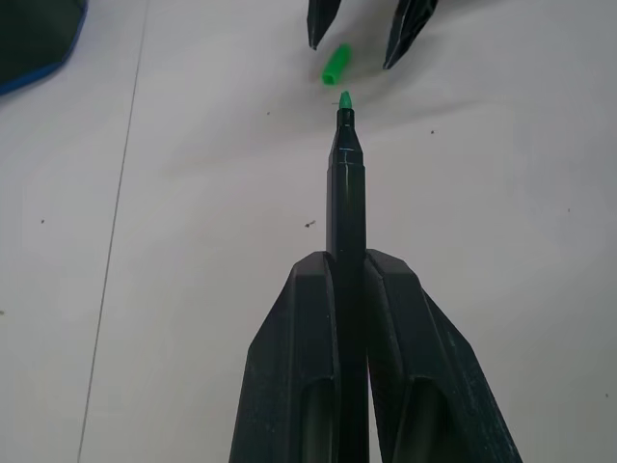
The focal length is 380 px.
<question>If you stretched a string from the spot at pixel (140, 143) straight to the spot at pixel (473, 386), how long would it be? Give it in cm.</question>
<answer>Looks like 31.0 cm.</answer>
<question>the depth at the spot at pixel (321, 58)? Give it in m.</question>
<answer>The spot at pixel (321, 58) sits about 0.272 m away.</answer>
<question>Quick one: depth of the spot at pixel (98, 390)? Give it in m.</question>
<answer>The camera is 0.214 m from the spot at pixel (98, 390).</answer>
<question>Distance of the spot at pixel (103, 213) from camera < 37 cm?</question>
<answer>Yep.</answer>
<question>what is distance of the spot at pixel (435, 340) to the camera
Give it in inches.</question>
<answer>It's about 2.5 in away.</answer>
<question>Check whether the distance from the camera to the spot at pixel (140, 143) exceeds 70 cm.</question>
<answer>Nope.</answer>
